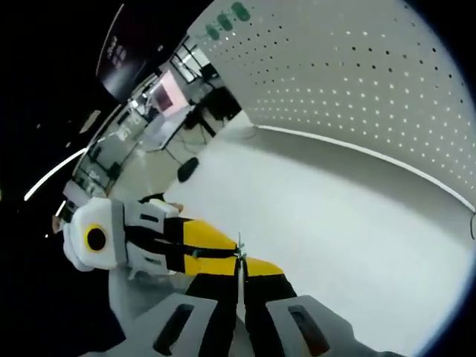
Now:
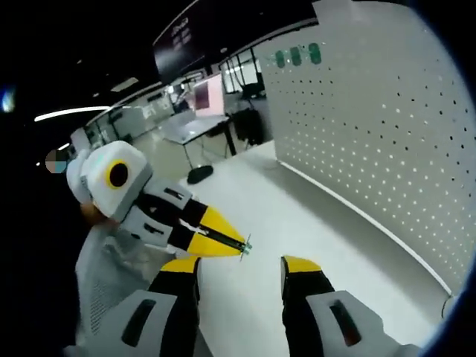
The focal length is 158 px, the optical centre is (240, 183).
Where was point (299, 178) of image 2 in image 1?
[280, 134]
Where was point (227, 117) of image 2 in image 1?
[193, 106]
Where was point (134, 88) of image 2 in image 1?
[100, 120]
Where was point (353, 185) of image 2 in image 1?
[335, 122]
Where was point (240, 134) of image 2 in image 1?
[217, 115]
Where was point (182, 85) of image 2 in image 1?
[144, 95]
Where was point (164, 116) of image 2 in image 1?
[140, 130]
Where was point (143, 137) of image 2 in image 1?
[130, 158]
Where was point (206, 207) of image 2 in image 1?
moved
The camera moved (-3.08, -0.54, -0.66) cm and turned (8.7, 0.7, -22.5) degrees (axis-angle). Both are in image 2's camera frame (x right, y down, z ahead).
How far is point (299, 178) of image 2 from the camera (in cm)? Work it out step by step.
In image 1: (280, 134)
Lens distortion: small
Corrected for the turn = (280, 134) rotated by (-8.7, -0.7, 22.5) degrees = (288, 177)
Shift in x = 288 − 299 = -11 px
Pixels from centre = 288 − 240 = 48 px
Depth = (focal length × move right − pixels from centre × move ahead) / shift = (158 × (-3.08) − 48 × (-0.66)) / (-11) = (-486.64 − (-31.68)) / (-11) = -454.96 / (-11) = 41.4 cm
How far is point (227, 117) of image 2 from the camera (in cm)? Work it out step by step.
In image 1: (193, 106)
Lens distortion: too large to triangulate
Depth ≈ 71.5 cm
